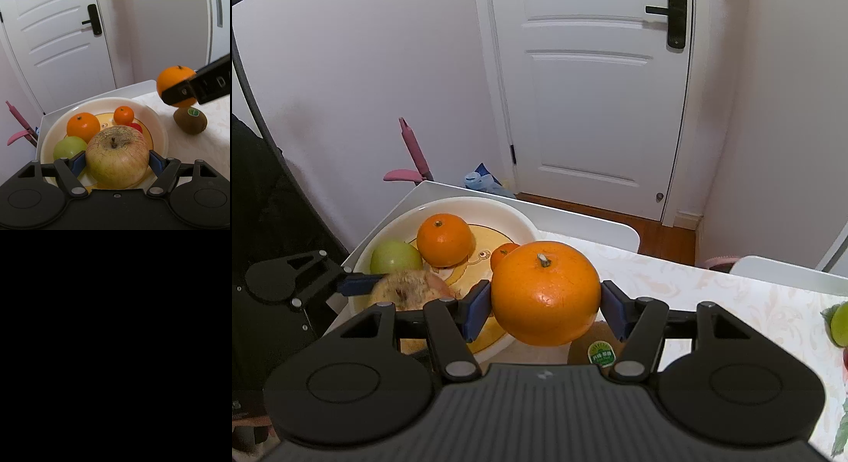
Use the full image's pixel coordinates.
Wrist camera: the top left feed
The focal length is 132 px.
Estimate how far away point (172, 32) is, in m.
0.48
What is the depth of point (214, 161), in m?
0.16
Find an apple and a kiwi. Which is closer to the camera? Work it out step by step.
Apple: pixel (117, 156), depth ≈ 11.4 cm
Kiwi: pixel (189, 120), depth ≈ 19.4 cm
Compare the depths: 11.4 < 19.4
Closer to the camera: apple
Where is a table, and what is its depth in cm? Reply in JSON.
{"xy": [216, 150], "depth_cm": 17.5}
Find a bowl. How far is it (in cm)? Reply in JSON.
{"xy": [158, 121], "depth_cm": 20.2}
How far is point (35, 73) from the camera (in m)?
0.91
